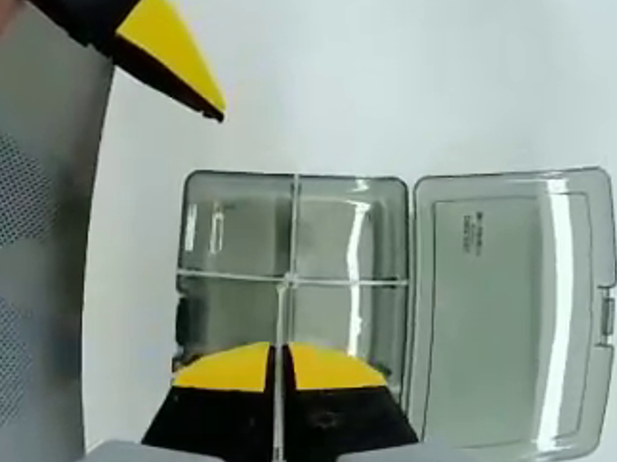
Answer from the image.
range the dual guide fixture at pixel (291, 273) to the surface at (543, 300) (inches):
5.8
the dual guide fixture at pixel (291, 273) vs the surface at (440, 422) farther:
dual guide fixture at pixel (291, 273)
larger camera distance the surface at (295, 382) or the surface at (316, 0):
surface at (316, 0)
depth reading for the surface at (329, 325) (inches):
9.4
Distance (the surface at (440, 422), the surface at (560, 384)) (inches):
2.8
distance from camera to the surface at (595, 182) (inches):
7.2
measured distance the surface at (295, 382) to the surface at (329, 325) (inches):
6.0
